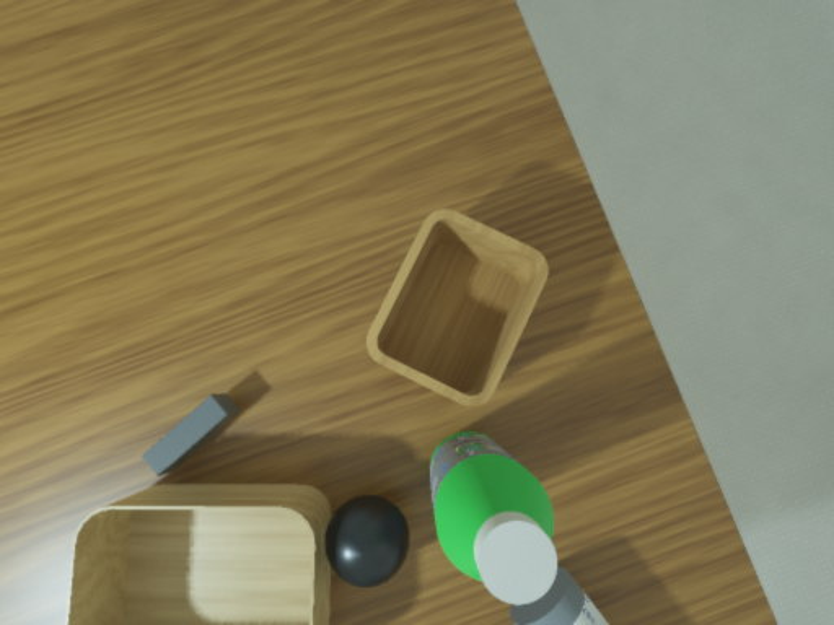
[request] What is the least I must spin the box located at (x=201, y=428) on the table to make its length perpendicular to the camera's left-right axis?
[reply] Around 47°
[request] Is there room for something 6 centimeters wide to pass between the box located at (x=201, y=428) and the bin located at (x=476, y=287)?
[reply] Yes
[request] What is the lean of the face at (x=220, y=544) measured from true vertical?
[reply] Around 90°
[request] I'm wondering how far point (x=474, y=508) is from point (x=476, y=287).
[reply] Around 19 centimeters
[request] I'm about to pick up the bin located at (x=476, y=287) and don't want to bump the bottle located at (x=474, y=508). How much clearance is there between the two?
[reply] Around 2 centimeters
